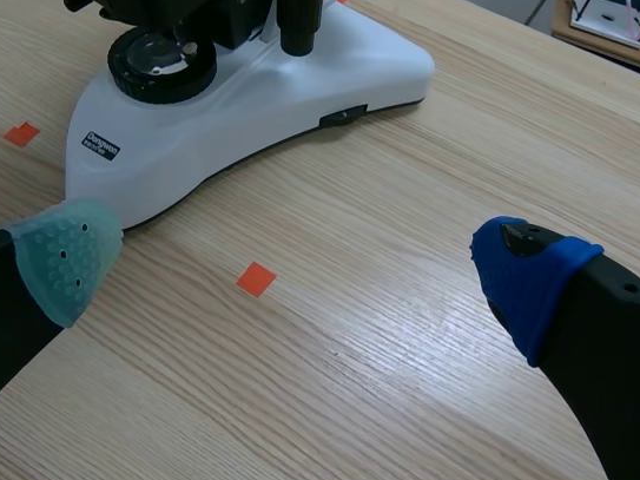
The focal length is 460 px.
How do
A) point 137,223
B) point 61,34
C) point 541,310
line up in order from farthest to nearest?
point 61,34
point 137,223
point 541,310

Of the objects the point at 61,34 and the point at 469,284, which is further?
the point at 61,34

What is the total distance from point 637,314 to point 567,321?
0.058 ft

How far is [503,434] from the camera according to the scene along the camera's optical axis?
274 millimetres

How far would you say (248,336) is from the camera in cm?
28.9

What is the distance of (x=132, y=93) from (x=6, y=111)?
0.155 metres

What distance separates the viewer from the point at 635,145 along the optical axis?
0.402 metres

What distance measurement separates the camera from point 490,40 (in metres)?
0.455

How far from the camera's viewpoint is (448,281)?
1.051ft

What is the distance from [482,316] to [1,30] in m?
0.463

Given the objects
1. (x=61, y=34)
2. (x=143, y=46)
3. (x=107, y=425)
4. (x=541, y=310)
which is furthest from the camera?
(x=61, y=34)

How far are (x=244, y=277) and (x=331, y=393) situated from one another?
0.303ft

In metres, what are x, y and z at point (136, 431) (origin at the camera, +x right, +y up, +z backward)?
(-0.101, -0.105, -0.259)

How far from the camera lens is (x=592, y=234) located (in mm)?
351

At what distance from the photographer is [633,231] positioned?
356 millimetres

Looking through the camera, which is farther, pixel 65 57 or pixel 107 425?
pixel 65 57

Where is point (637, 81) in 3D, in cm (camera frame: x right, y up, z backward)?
(32.0, 15.9, -44.6)

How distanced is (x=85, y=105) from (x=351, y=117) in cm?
18.8

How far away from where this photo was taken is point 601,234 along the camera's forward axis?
35.2 cm

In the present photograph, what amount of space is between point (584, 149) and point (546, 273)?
1.207 feet

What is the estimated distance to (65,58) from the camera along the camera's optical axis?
388 mm

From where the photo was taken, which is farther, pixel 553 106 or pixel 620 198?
pixel 553 106

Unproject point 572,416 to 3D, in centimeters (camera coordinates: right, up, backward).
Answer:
(15.6, -10.9, -28.3)
